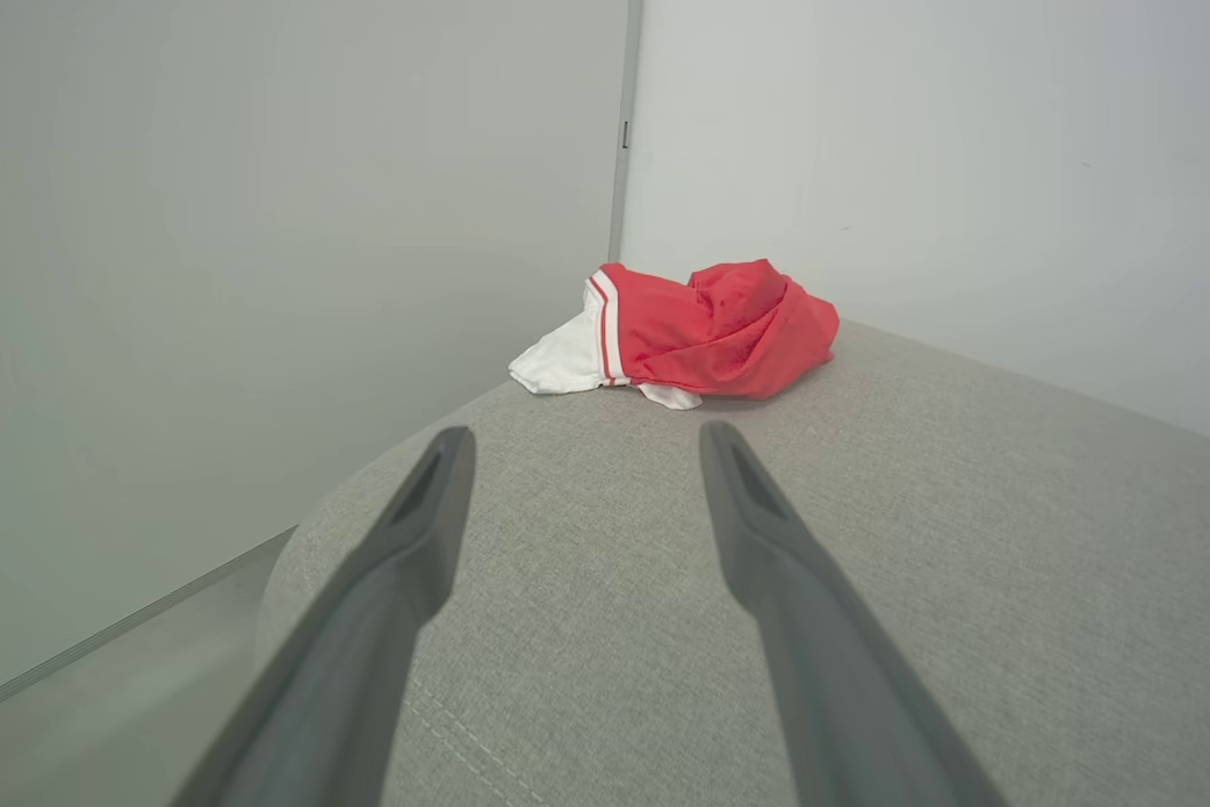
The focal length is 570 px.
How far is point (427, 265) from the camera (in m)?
0.621
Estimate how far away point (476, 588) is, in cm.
26.6
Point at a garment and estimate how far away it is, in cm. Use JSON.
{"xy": [722, 334], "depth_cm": 36.3}
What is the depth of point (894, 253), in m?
0.692
